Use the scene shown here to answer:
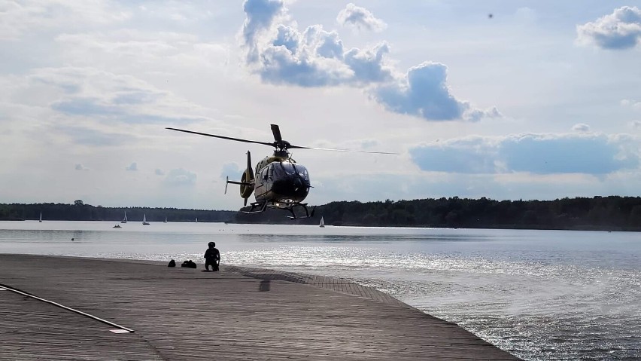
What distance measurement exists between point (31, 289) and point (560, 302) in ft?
71.5

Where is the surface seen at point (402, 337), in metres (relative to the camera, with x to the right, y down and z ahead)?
(1.59, 3.02, 13.44)

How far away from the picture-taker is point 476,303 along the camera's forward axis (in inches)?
1128

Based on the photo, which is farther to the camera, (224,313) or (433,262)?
(433,262)

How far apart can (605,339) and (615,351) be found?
213cm

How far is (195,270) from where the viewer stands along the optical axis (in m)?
30.1

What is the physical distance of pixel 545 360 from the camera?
1641 cm

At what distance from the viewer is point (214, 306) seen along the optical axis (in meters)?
17.0

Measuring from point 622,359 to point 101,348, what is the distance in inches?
490

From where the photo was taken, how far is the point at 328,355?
11.4m

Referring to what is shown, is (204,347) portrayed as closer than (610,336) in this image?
Yes

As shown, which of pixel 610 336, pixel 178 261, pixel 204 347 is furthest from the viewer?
pixel 178 261

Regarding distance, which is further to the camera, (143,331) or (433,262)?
(433,262)

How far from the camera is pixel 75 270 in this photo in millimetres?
27453

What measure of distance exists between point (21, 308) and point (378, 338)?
759 cm

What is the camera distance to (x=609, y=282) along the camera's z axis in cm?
4231

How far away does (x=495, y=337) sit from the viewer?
19500mm

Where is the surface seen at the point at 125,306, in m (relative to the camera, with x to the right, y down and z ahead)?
(-4.58, 2.95, 16.31)

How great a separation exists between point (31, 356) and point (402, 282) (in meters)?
30.0

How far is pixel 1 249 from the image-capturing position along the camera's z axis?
7288 cm

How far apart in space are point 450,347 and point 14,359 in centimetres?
716

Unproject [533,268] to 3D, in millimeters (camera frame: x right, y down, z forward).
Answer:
(17290, 7161, 56562)

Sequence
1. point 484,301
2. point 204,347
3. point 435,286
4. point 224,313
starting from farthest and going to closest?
point 435,286, point 484,301, point 224,313, point 204,347
